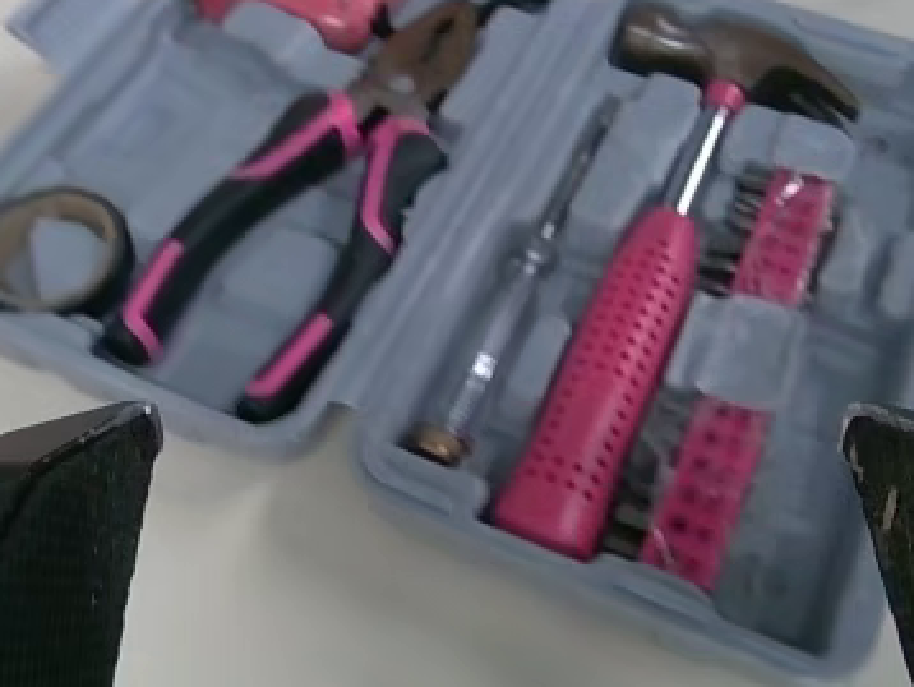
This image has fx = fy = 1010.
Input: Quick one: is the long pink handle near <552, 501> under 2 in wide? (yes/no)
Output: Yes.
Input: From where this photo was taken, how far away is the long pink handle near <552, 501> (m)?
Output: 0.220 m.
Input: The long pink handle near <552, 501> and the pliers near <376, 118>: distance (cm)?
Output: 12.8 cm.
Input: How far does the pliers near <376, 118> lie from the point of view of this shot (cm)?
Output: 28.9 cm.
